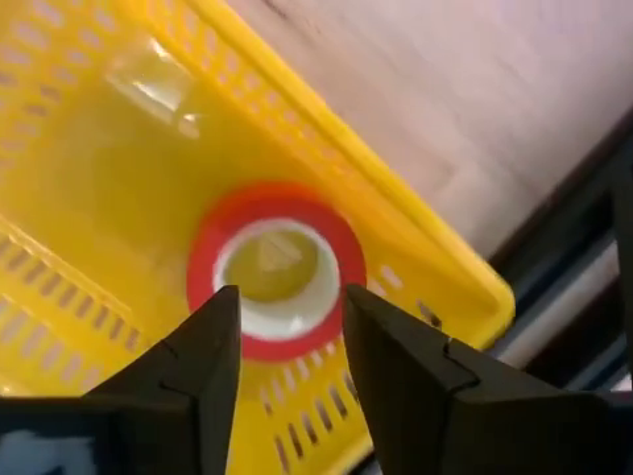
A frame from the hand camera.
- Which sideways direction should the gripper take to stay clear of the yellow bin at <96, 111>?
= right
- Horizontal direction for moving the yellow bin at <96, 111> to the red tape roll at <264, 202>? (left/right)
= right
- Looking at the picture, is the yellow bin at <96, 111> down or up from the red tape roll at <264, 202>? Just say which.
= up
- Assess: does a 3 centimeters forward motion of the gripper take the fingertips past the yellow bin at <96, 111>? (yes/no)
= No.
